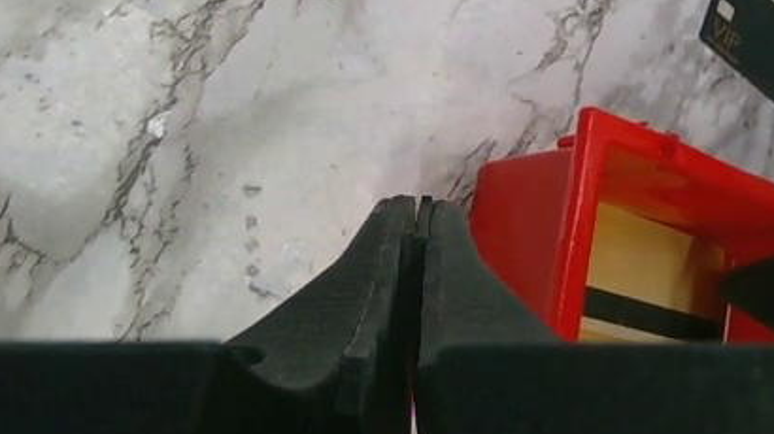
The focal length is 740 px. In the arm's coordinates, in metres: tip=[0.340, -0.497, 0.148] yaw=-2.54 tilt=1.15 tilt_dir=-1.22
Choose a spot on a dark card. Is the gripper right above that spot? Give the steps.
Dark card: pixel (746, 29)
Spot straight below the gripper: (258, 246)
Error right in the image ≈ 0.253 m
Error up in the image ≈ 0.121 m
Image right, in the arm's axes = (cos(yaw), sin(yaw)) = (cos(-2.54), sin(-2.54)) = (-0.824, -0.566)
Image up, in the arm's axes = (-sin(yaw), cos(yaw)) = (0.566, -0.824)
Move = error right × image right + error up × image up = 0.253 × (-0.824, -0.566) + 0.121 × (0.566, -0.824) = (-0.140, -0.243) m
Goal = tip + move = (0.340, -0.497) + (-0.140, -0.243) = (0.200, -0.740) m
Length of the move = √((-0.140)² + (-0.243)²) = 0.280 m
Lined up (within 0.02 m)? 0.280 ≥ 0.02, so no
